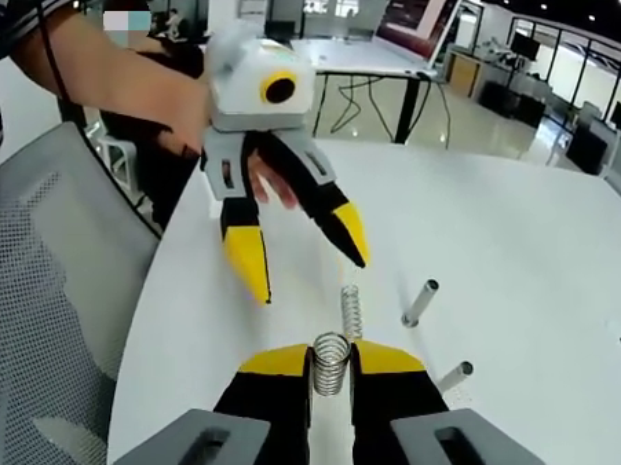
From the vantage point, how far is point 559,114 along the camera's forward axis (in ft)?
10.999

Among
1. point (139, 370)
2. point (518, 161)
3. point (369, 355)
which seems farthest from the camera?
point (518, 161)

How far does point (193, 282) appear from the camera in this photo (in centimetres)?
27.2

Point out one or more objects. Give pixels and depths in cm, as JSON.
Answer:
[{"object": "held spring", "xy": [331, 359], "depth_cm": 11.6}]

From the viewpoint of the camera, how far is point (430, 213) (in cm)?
38.3

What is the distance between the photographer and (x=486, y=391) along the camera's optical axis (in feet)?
0.644

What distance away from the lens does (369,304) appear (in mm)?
269

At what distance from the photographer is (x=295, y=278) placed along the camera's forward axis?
28.7cm

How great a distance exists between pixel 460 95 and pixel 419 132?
8.002 ft

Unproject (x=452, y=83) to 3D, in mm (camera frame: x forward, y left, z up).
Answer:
(4066, -2404, 2525)

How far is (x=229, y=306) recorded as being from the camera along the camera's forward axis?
25.7 centimetres

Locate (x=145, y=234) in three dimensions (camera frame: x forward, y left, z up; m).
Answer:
(0.296, 0.189, -0.004)

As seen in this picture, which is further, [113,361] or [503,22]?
[503,22]

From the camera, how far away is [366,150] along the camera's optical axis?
510mm

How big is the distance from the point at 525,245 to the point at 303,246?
1.062ft

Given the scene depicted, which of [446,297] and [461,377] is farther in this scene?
[446,297]

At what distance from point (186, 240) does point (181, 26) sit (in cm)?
534.3

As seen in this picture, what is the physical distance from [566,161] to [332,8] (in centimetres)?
434.0
